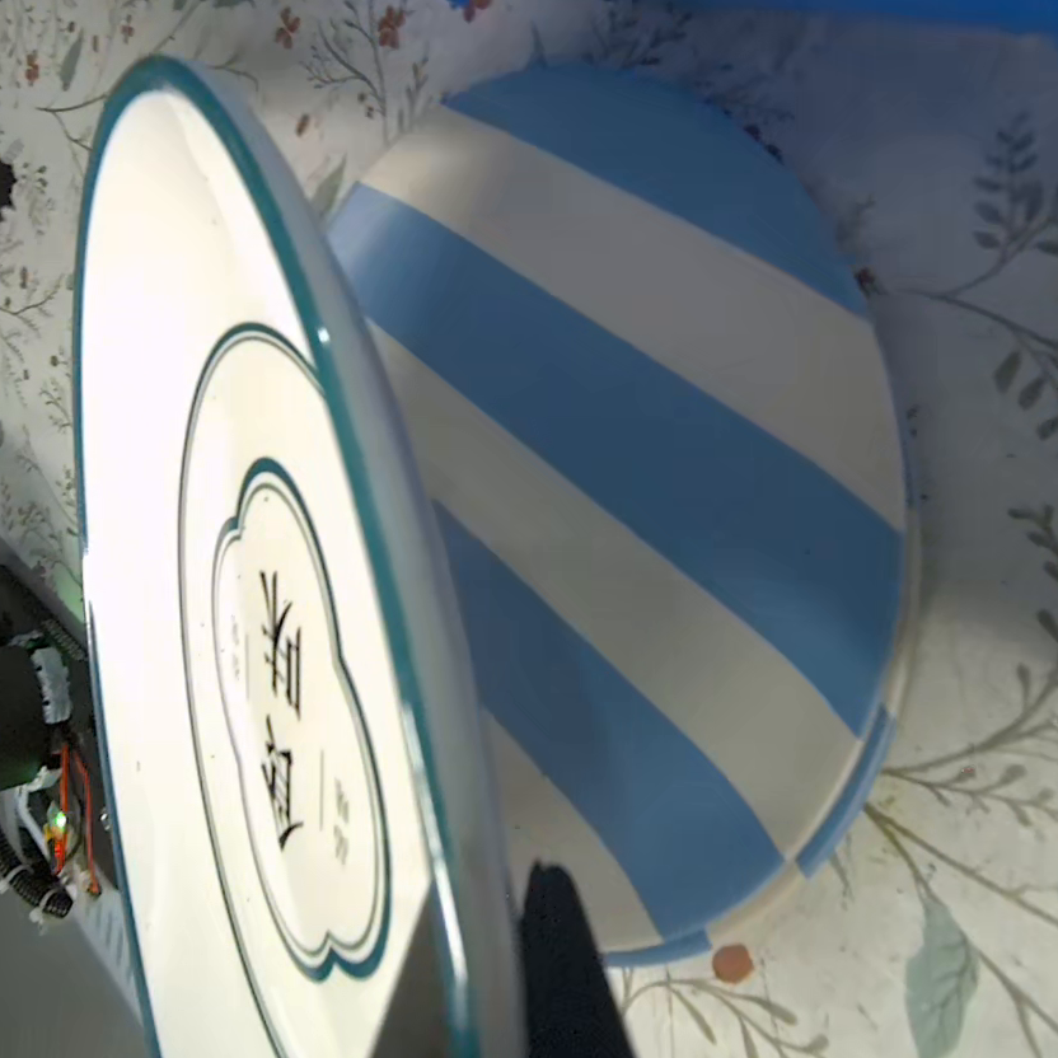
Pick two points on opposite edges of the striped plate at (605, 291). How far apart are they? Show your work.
Actual size: about 18.3 cm
Opposite edges: (539, 67), (781, 896)
Size in the image = sqrt((781 - 539)^2 + (896 - 67)^2) = 864 px
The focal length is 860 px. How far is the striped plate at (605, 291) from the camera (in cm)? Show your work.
Depth = focal length * actual size / size in the image = 860 * 18.3 / 864 = 18.2 cm
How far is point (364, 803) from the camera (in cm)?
12.7
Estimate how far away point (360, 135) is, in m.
0.280
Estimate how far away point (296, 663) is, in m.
0.151
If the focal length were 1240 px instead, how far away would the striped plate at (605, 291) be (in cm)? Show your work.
Depth = focal length * actual size / size in the image = 1240 * 18.3 / 864 = 26.3 cm
